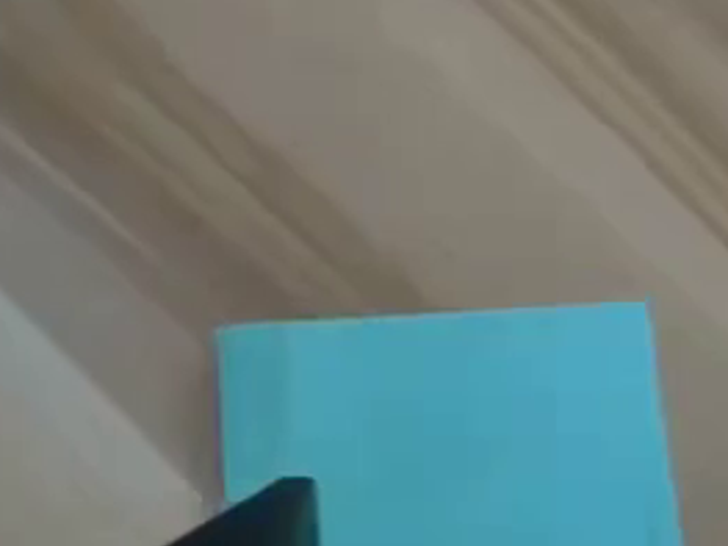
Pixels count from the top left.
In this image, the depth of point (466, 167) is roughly 17.6 cm.
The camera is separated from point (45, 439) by 16.3 cm.
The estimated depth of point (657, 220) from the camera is 16.9 cm.
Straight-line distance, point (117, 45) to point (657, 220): 11.2 cm.
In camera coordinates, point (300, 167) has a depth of 17.8 cm.
